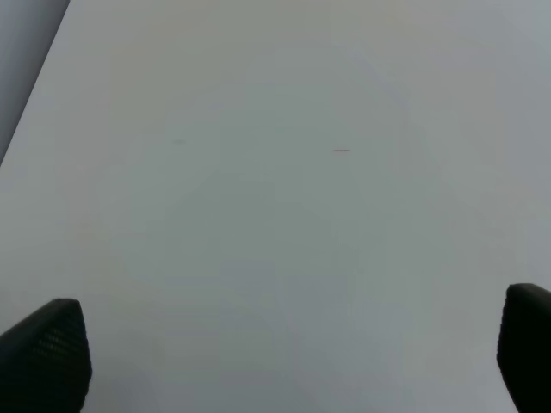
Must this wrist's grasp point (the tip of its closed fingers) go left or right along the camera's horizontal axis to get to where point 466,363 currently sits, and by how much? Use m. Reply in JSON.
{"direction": "right", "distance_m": 0.123}

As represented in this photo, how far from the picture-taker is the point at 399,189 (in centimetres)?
43.2

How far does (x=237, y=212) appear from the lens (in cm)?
42.6

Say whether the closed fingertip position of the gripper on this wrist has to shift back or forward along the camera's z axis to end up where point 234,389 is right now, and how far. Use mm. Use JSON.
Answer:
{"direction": "forward", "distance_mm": 232}

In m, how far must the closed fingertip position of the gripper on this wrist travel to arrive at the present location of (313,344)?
0.256

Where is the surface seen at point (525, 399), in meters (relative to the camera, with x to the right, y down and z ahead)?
(0.052, 0.040, 0.110)

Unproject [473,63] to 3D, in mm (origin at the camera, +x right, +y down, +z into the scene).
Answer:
(185, -137, 503)

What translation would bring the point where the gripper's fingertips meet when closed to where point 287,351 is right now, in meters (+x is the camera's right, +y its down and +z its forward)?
(0.002, 0.072, 0.244)

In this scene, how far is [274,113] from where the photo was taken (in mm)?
481

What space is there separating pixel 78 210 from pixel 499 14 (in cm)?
44.9

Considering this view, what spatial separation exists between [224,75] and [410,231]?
9.22 inches

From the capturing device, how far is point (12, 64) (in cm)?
52.4

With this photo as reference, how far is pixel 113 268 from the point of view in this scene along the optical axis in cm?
40.3

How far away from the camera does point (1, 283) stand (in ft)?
1.310

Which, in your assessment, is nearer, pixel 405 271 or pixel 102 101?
pixel 405 271

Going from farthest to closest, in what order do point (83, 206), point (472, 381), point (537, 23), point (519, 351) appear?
point (537, 23)
point (83, 206)
point (472, 381)
point (519, 351)

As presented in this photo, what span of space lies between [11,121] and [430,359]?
441 millimetres

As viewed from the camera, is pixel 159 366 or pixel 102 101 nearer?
pixel 159 366

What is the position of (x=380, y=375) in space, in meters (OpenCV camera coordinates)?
(0.068, 0.113, 0.354)

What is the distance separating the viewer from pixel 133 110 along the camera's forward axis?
0.488 metres

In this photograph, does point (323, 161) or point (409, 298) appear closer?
point (409, 298)

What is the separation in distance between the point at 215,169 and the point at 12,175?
17.3 cm

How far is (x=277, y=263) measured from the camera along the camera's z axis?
401 mm

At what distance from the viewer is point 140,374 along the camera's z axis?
14.14 inches

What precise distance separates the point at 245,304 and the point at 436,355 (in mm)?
137

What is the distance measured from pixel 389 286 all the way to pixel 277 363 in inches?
3.93

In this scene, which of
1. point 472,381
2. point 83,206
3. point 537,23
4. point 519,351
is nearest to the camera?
point 519,351
